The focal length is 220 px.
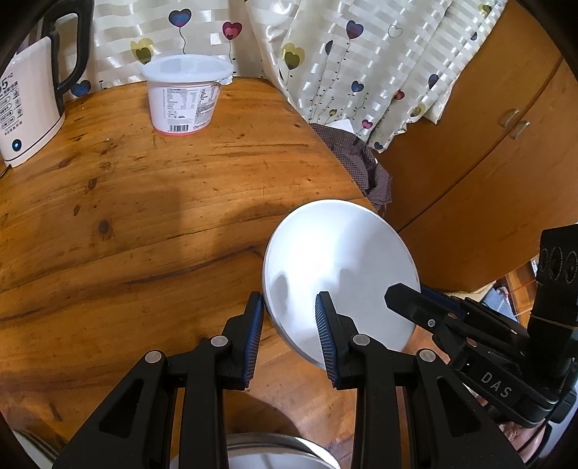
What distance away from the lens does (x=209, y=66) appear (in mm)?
195

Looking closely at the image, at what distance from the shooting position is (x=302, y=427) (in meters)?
0.137

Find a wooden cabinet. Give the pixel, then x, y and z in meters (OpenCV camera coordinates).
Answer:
[470,162], at (0.656, -0.285, 0.555)

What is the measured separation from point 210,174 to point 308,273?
0.499 feet

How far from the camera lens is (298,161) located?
0.953 feet

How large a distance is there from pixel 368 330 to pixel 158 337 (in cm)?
15.8

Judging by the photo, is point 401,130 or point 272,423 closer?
point 272,423

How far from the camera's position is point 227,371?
0.222 feet

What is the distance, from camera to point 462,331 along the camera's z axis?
3.18 inches

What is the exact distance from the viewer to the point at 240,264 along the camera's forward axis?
0.191 meters

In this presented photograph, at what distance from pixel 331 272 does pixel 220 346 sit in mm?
122

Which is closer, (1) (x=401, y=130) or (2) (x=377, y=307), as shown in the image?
(2) (x=377, y=307)

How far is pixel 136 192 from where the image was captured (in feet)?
0.603

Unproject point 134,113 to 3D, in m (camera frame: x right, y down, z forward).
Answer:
(-0.232, -0.195, 0.235)

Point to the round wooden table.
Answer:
(145,216)

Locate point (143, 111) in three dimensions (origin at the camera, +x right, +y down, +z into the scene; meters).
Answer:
(-0.220, -0.201, 0.244)

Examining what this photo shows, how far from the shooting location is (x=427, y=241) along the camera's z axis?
31.75 inches

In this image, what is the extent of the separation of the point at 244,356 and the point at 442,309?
117 millimetres

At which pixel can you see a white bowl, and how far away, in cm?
(343, 259), 18.1 cm

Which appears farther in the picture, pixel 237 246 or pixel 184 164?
pixel 184 164

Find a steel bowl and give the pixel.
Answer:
(267, 444)
